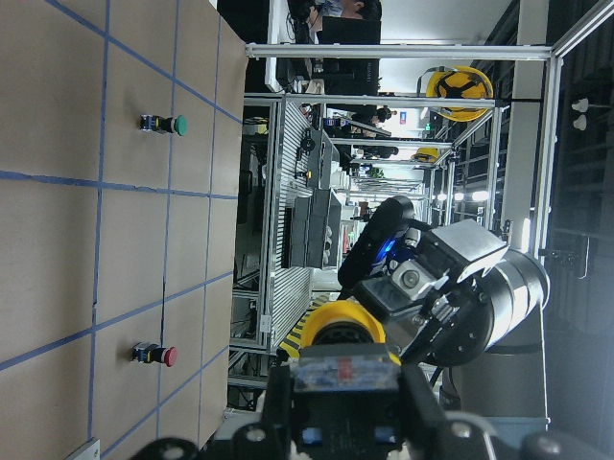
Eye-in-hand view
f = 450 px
Which is the far one, point <436, 94> or point <481, 279>?
Answer:
point <436, 94>
Give the depth of point <365, 295> relative to the camera. Give it in inches. Leave out the unit.
Answer:
10.7
How far does the camera sit from point <101, 350>, in inches? Leave out the unit.
Answer:
29.6
For my depth test, please say which of point <511, 310> and point <194, 389> is the farther object.
Answer:
point <194, 389>
